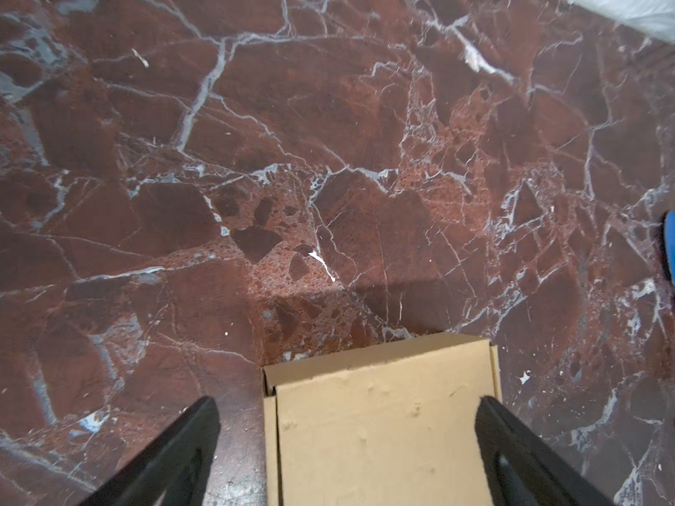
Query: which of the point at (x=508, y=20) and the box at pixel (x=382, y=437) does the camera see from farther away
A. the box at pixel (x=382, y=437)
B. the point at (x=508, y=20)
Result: B
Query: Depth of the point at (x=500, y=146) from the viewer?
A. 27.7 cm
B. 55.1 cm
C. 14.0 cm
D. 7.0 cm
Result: A
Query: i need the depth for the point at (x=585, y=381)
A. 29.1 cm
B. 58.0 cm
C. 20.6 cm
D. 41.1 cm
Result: A
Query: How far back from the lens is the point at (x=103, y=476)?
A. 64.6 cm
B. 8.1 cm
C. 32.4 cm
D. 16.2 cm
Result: D
